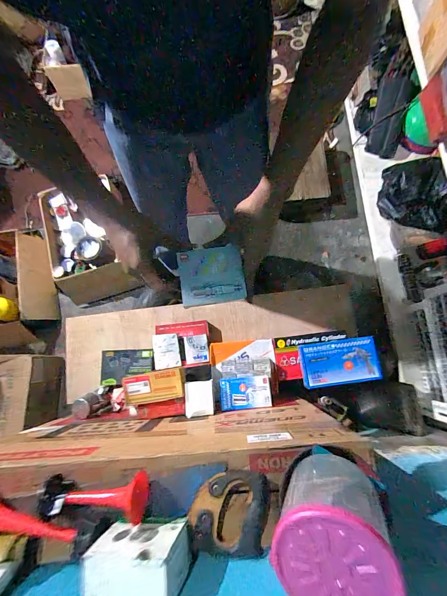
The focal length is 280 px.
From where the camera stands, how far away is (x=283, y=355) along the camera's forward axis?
979mm

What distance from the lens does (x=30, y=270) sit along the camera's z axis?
126.4 centimetres

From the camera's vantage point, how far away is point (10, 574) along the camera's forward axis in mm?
387

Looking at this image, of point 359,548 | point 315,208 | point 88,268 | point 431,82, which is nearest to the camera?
point 359,548

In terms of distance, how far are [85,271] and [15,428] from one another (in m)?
0.63

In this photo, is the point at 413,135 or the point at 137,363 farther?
the point at 413,135

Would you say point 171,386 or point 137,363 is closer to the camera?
point 171,386

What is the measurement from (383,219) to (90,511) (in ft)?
4.31

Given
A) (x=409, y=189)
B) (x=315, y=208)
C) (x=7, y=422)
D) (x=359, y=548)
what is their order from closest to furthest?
(x=359, y=548)
(x=7, y=422)
(x=409, y=189)
(x=315, y=208)

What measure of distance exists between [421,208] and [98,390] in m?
1.33

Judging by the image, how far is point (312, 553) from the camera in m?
0.31

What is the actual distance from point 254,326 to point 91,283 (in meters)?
0.78

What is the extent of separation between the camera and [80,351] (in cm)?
104.5

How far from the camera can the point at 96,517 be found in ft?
1.41

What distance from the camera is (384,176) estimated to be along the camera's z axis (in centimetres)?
117.6

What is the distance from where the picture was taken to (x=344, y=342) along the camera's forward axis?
0.85 metres

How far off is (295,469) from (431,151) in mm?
1333

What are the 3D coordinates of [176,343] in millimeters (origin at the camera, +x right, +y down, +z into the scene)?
(-162, 158, 981)

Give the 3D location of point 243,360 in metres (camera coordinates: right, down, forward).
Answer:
(0.066, 0.210, 0.961)

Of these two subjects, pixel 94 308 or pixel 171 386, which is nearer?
pixel 171 386

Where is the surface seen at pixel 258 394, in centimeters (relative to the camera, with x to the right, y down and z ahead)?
(10.3, 27.9, 82.4)

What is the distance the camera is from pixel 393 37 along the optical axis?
3.544 ft

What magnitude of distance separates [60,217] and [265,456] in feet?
4.07
